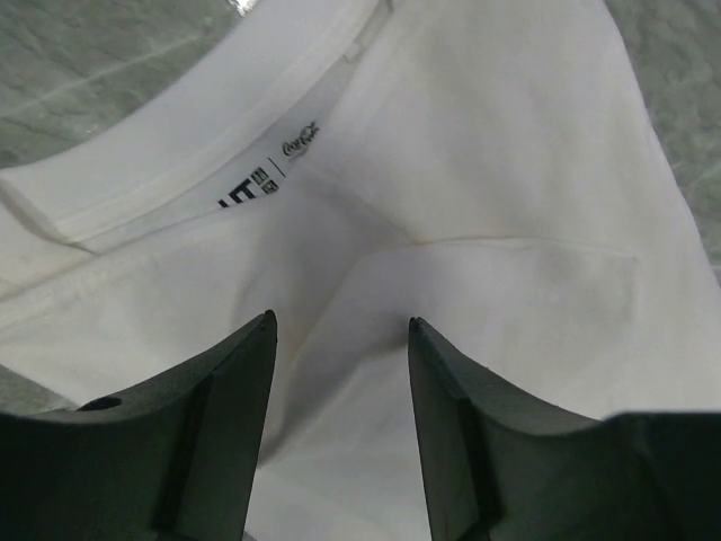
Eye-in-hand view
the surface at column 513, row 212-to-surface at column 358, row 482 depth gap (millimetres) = 44
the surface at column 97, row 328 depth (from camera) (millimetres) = 168
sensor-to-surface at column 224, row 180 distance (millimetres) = 156
